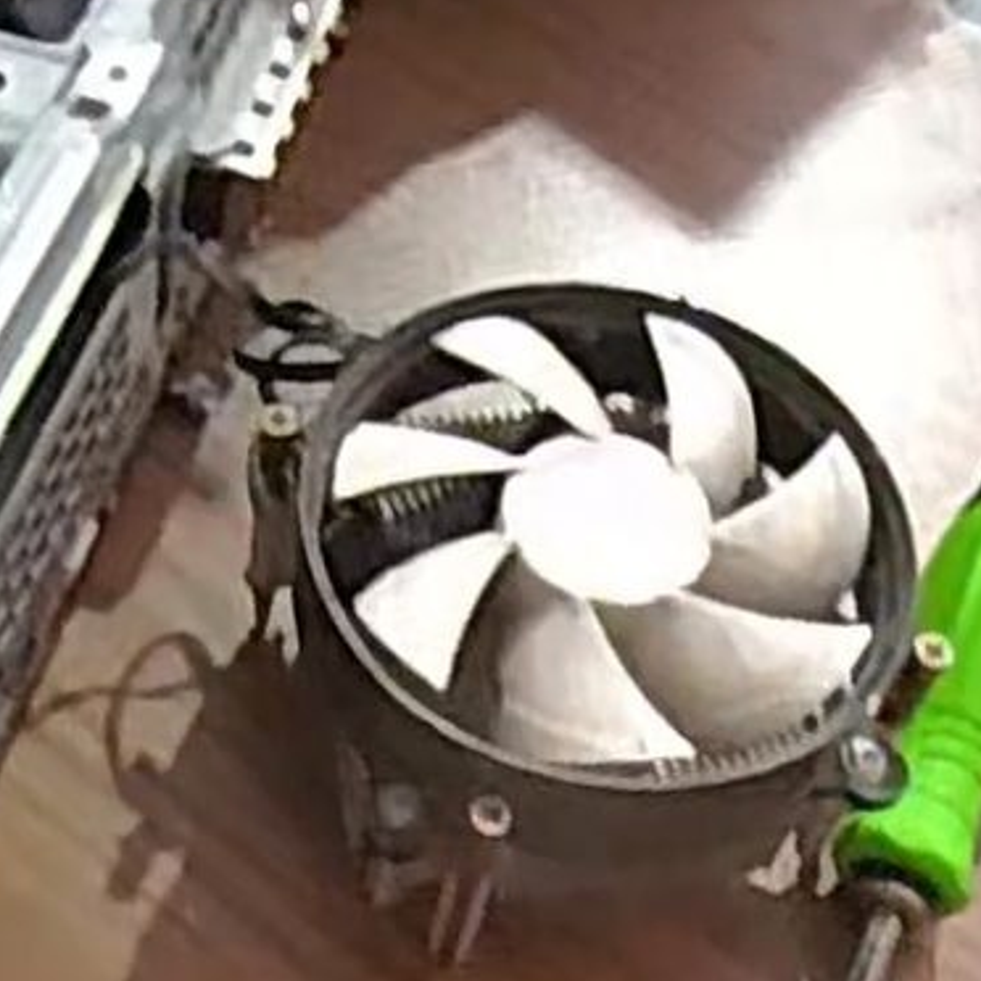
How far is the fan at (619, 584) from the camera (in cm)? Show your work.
Opposite edges: (246, 571), (919, 571)
True size ≈ 11.2 cm
Size in pixels = 919 - 246 = 673 px
Focal length ≈ 1990 px
Depth = focal length · true size / size in pixels = 1990 · 11.2 / 673 = 33.1 cm
